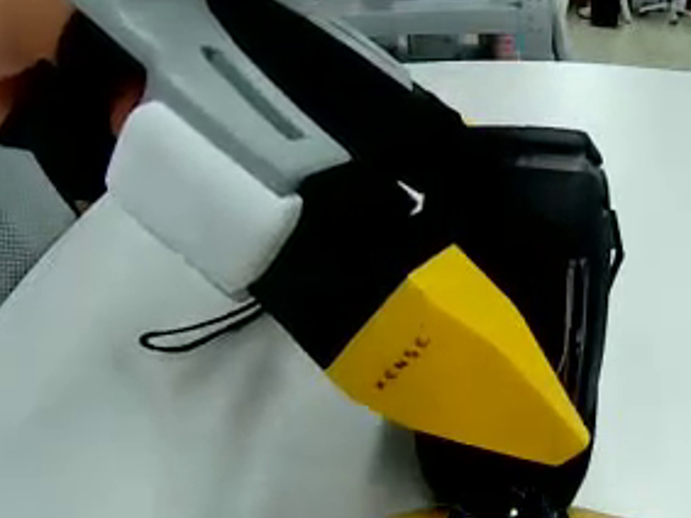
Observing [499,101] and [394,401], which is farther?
[499,101]

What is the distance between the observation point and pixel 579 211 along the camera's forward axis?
0.098 metres

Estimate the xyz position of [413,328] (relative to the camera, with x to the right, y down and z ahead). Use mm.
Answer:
(11, 11, 81)

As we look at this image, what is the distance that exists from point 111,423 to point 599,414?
7.14 inches

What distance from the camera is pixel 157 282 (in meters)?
0.254

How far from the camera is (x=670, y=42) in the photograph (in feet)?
9.574

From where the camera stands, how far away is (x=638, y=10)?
11.116ft

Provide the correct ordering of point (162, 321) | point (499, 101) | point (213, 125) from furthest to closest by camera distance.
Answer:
point (499, 101) > point (162, 321) > point (213, 125)

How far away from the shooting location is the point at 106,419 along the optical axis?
0.188 metres

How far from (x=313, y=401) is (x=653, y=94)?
0.353 m

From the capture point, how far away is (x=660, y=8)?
11.127ft

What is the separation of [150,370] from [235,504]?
0.078 metres

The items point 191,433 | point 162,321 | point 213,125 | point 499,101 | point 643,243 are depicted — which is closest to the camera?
point 213,125

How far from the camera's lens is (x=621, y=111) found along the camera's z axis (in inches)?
12.64

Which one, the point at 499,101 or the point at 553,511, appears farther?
the point at 499,101

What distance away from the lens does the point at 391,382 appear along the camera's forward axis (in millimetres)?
85

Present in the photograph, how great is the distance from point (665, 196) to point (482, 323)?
0.684 feet

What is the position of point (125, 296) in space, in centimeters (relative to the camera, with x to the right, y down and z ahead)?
(-11.6, 1.8, 25.0)

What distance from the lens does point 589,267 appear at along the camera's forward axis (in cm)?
9.8

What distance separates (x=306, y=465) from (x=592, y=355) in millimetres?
97

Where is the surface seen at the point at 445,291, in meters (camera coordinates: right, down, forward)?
(0.016, 0.005, 0.082)

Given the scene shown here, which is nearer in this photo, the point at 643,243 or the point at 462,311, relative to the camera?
the point at 462,311

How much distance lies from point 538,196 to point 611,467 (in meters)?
0.088
